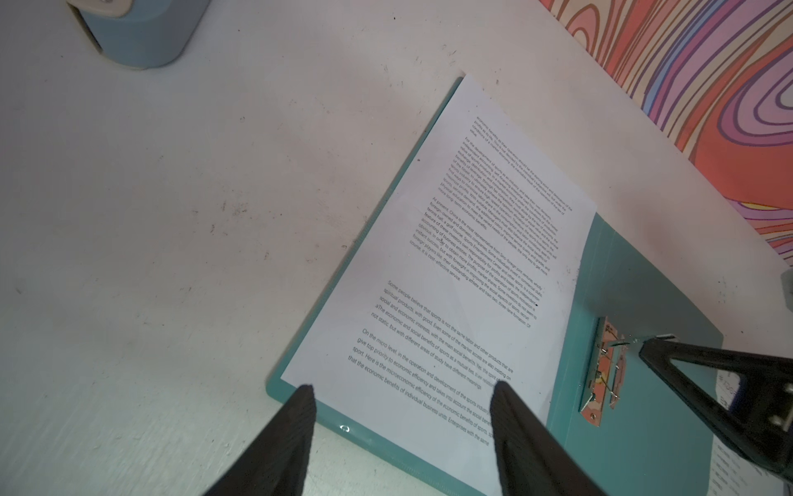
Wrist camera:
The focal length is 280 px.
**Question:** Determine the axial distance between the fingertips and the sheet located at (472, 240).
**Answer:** Roughly 16.5 cm

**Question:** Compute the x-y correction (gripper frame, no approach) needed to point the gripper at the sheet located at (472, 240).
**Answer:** 7.0 cm right, then 2.3 cm down

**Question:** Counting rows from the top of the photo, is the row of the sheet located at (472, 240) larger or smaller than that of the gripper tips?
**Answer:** Smaller

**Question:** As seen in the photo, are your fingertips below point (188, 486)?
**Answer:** No

